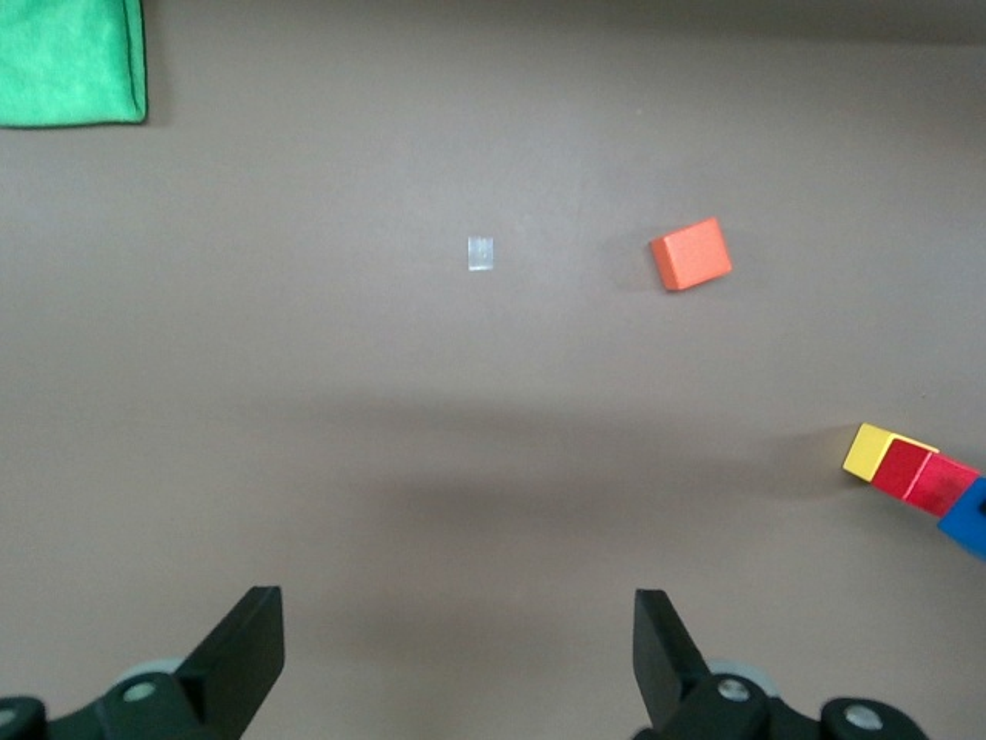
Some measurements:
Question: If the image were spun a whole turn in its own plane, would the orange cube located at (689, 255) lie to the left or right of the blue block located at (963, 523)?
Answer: left

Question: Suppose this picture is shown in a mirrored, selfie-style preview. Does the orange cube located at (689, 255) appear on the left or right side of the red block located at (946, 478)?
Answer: right

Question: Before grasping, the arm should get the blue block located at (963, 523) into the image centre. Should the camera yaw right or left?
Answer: right

